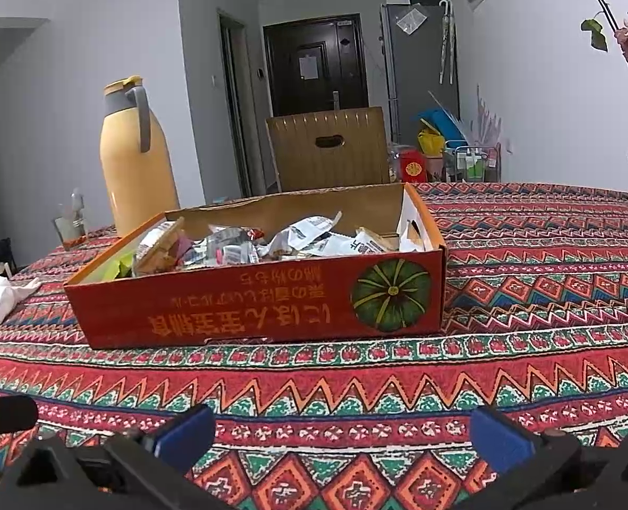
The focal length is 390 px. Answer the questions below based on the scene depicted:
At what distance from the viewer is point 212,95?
10.434 feet

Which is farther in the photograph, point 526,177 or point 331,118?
point 526,177

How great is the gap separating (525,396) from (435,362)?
7.0cm

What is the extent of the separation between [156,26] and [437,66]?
7.309 ft

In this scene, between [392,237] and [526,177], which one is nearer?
[392,237]

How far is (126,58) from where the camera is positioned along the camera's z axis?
262.2cm

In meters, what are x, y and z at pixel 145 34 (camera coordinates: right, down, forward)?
(-1.336, -1.785, 2.539)

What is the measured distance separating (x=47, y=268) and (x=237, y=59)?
388.4 centimetres

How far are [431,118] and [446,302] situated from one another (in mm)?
2657

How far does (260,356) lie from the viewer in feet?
0.973

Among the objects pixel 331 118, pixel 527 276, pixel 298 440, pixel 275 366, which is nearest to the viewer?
pixel 298 440

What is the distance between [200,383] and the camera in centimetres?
27.4

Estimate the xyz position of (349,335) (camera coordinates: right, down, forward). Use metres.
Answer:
(0.027, 0.062, 0.301)

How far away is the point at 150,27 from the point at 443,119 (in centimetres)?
235.1

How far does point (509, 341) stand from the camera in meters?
0.268

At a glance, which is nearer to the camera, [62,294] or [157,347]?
[157,347]

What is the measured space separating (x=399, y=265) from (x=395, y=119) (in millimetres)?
3071

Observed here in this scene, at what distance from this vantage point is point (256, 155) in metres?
4.332

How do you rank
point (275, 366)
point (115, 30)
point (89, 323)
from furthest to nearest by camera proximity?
point (115, 30) → point (89, 323) → point (275, 366)

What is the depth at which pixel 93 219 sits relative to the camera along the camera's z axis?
125.36 inches

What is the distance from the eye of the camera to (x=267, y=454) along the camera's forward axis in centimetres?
20.3

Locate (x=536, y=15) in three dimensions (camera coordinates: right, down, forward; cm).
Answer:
(85.3, -102.6, 118.6)

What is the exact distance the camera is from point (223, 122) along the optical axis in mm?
3428
